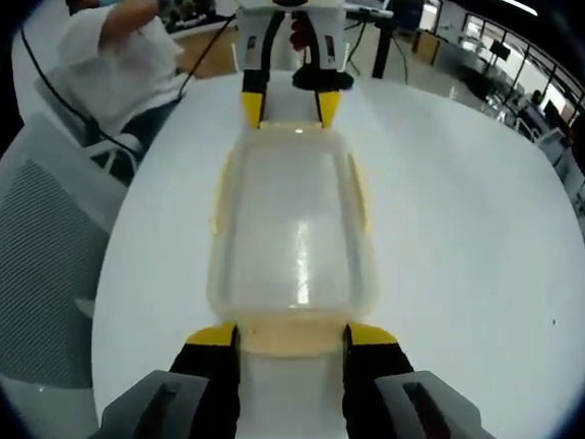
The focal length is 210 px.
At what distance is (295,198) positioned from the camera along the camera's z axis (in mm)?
173

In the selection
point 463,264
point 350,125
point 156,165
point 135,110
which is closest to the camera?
point 463,264

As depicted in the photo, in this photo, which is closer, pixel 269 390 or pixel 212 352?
pixel 212 352

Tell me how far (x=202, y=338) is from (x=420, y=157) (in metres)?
0.283

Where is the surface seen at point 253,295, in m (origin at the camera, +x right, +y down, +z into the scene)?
(-0.026, 0.050, 0.135)

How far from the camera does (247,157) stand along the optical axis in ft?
0.688

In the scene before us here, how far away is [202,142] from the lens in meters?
0.233

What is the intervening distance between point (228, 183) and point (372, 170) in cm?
14.6

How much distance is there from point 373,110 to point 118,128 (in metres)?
0.617

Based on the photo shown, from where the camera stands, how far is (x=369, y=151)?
0.741ft

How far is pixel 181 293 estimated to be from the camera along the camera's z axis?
0.482 feet

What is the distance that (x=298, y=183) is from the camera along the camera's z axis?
196mm

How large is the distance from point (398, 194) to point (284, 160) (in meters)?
0.120

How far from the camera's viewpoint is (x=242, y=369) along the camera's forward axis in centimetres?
12.1

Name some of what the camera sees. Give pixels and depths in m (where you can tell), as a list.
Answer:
- container [291,227]: 0.160 m
- chair [22,267]

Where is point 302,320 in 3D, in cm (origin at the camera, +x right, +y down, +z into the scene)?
(0.6, 6.0, 11.8)

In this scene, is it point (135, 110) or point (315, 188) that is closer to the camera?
point (315, 188)

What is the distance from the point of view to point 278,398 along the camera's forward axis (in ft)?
0.362
